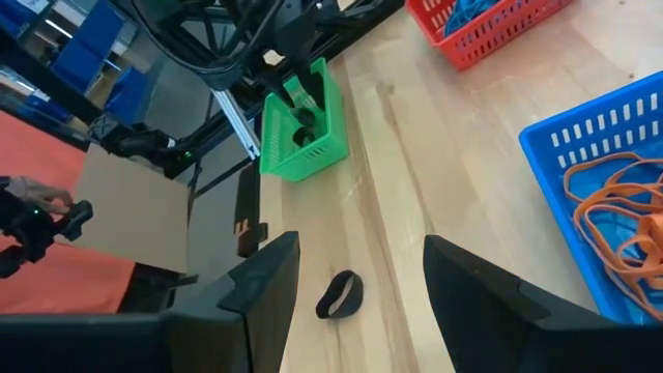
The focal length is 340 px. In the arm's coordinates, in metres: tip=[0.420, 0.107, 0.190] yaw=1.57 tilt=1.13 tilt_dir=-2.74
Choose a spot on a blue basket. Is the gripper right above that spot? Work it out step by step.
Blue basket: at (611, 124)
Where the gripper would land: (527, 341)
Error right in the picture ≈ 0.100 m
Error up in the picture ≈ 0.120 m
Picture right, in the arm's axes = (cos(yaw), sin(yaw)) = (cos(1.57), sin(1.57)) = (0.001, 1.000)
Picture up, in the arm's axes = (-sin(yaw), cos(yaw)) = (-1.000, 0.001)
Move = error right × picture right + error up × picture up = 0.100 × (0.001, 1.000) + 0.120 × (-1.000, 0.001) = (-0.120, 0.100) m
Target = tip + move = (0.420, 0.107) + (-0.120, 0.100) = (0.300, 0.207) m
Length of the move = √((-0.120)² + 0.100²) = 0.156 m
Lined up (within 0.02 m)? 0.156 ≥ 0.02, so no
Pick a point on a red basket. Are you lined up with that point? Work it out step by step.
Red basket: at (508, 20)
Where the gripper would land: (527, 341)
Error right in the picture ≈ 0.080 m, after correcting for the viewing angle (in raw pixels, the point is left of the landing spot)
Error up in the picture ≈ 0.277 m
Picture right, in the arm's axes = (cos(yaw), sin(yaw)) = (cos(1.57), sin(1.57)) = (0.001, 1.000)
Picture up, in the arm's axes = (-sin(yaw), cos(yaw)) = (-1.000, 0.001)
Move = error right × picture right + error up × picture up = 0.080 × (0.001, 1.000) + 0.277 × (-1.000, 0.001) = (-0.277, 0.080) m
Target = tip + move = (0.420, 0.107) + (-0.277, 0.080) = (0.143, 0.187) m
Length of the move = √((-0.277)² + 0.080²) = 0.288 m
Lined up (within 0.02 m)? 0.288 ≥ 0.02, so no
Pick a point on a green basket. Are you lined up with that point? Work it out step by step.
Green basket: at (288, 161)
Where the gripper would land: (527, 341)
Error right in the picture ≈ -0.191 m
Error up in the picture ≈ 0.224 m
Picture right, in the arm's axes = (cos(yaw), sin(yaw)) = (cos(1.57), sin(1.57)) = (0.001, 1.000)
Picture up, in the arm's axes = (-sin(yaw), cos(yaw)) = (-1.000, 0.001)
Move = error right × picture right + error up × picture up = -0.191 × (0.001, 1.000) + 0.224 × (-1.000, 0.001) = (-0.224, -0.191) m
Target = tip + move = (0.420, 0.107) + (-0.224, -0.191) = (0.196, -0.084) m
Length of the move = √((-0.224)² + (-0.191)²) = 0.294 m
Lined up (within 0.02 m)? 0.294 ≥ 0.02, so no
